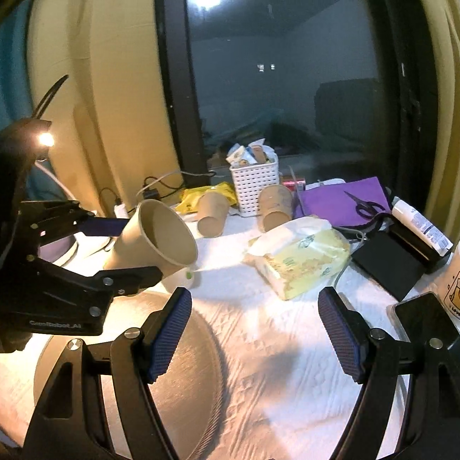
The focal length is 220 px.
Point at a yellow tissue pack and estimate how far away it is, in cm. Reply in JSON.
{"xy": [303, 251], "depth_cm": 27.5}
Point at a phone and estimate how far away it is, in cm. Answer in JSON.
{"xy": [423, 320], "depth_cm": 18.2}
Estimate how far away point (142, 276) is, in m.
0.14
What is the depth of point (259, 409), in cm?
15.4
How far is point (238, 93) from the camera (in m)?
0.51
